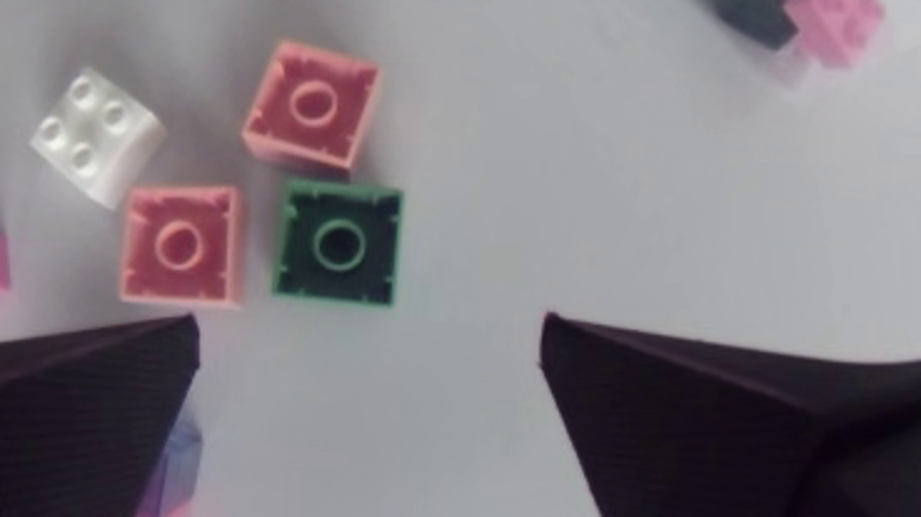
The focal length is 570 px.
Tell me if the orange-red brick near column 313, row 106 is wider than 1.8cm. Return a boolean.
true

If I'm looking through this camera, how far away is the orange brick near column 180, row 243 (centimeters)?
14.9cm

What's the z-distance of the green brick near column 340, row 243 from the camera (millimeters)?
149mm

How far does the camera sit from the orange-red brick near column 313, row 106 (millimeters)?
161mm

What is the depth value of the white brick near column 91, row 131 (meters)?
0.156m

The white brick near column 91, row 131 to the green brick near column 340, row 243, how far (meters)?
0.083m

